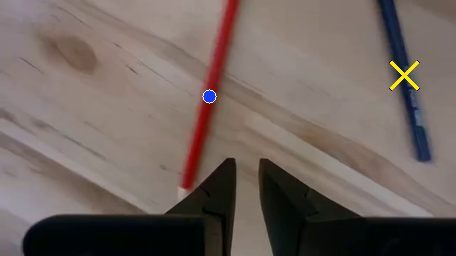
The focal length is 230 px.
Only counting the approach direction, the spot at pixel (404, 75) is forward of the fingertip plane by 1.5 inches.
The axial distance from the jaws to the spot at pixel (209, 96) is 1.4 inches.
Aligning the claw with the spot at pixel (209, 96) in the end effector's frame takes 0.9 inches to the left and 1.1 inches up.
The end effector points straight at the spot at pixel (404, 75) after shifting 3.5 inches to the right and 1.6 inches up.
